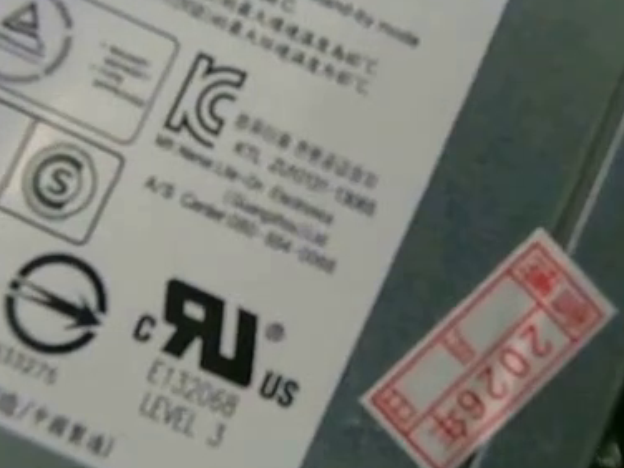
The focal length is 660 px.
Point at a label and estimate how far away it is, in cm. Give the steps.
Location: (526, 319)
Endpoints: (400, 443), (578, 270)
Size in pixels = √((578 − 400)² + (443 − 270)²) = 248 px
Real size ≈ 1.5 cm
Depth = focal length × real size ÷ size in pixels = 660 × 1.5 ÷ 248 = 4.0 cm
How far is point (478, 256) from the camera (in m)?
0.040
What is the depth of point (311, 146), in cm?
3.9
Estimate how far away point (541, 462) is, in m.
0.039
